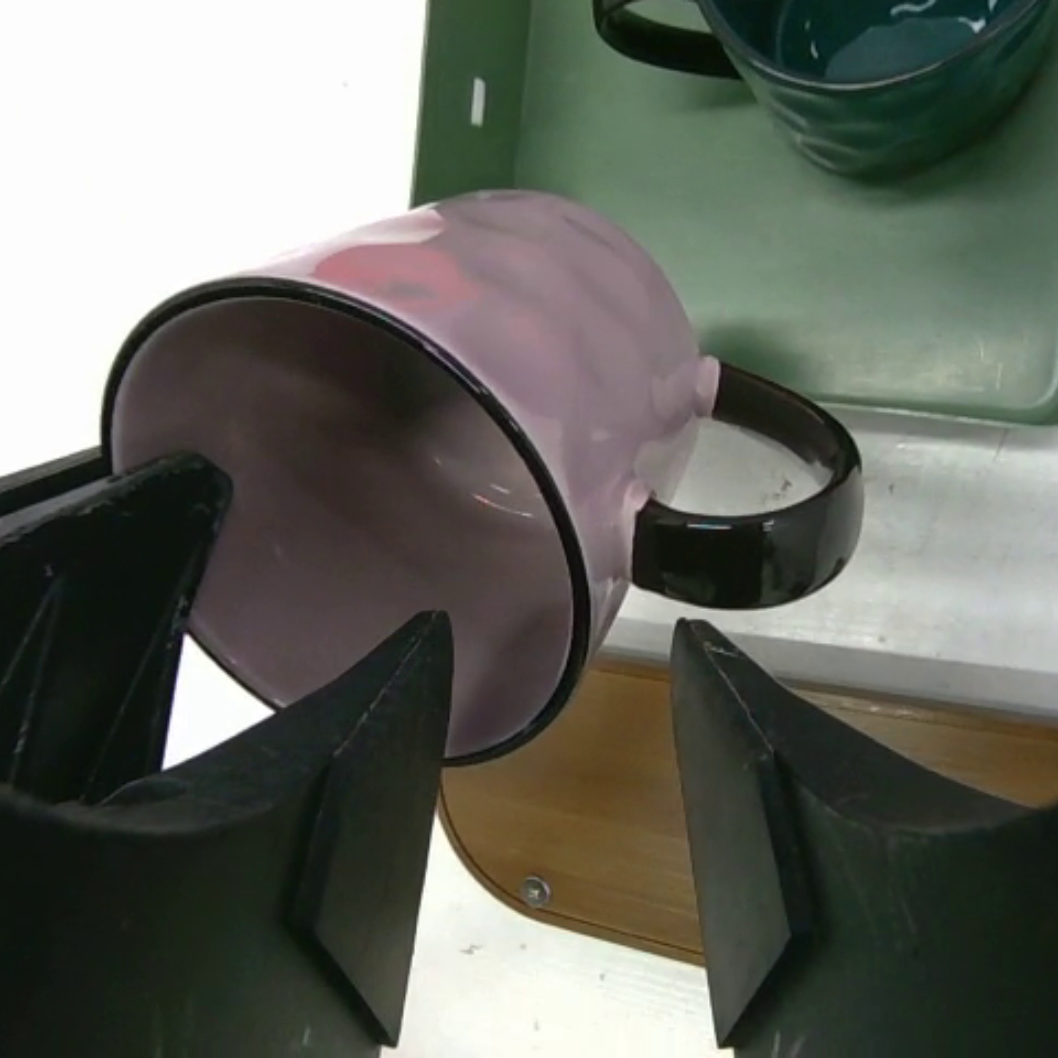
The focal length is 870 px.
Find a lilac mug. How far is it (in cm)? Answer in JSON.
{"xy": [406, 486], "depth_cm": 19.0}
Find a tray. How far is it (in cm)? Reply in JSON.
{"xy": [959, 292], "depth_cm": 26.5}
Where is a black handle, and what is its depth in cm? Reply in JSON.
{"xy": [772, 556], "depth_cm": 12.0}
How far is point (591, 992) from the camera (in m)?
0.336
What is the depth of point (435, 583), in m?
0.181
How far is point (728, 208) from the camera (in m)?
0.290
